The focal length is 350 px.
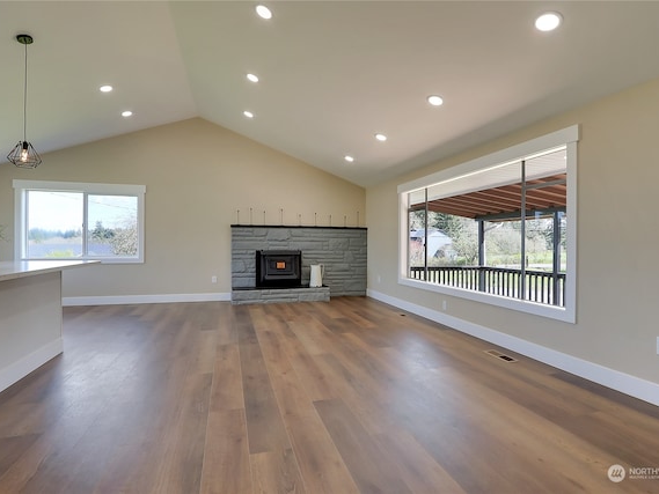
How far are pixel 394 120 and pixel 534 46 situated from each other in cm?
178

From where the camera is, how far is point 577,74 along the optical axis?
8.55ft

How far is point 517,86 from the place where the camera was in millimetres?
2918

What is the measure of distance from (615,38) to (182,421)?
359 cm

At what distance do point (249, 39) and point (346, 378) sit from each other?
129 inches

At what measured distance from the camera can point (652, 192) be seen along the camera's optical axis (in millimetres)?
2468

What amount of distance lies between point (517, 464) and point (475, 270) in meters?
3.24

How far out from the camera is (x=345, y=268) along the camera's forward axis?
7.22m

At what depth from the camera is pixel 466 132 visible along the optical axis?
12.7 ft

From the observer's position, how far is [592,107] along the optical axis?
2841 mm

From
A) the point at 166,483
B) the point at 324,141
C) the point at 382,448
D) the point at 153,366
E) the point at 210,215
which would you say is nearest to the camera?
the point at 166,483

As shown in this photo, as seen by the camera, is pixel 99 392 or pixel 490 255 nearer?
pixel 99 392

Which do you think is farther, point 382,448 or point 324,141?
point 324,141

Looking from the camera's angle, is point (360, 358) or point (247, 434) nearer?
point (247, 434)

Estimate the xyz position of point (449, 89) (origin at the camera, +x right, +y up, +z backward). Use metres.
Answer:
(1.09, 1.43, -3.22)

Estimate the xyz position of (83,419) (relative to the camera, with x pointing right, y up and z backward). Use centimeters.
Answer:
(-153, -107, -216)

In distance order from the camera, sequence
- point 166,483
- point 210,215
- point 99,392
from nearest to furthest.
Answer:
point 166,483 < point 99,392 < point 210,215

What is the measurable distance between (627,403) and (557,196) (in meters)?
1.75

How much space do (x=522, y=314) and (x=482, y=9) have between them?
2.68 meters

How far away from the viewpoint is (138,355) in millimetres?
3379

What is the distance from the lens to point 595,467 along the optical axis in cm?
175

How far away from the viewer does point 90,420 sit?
215 centimetres

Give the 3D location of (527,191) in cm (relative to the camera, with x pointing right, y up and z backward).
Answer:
(201, 57, -363)
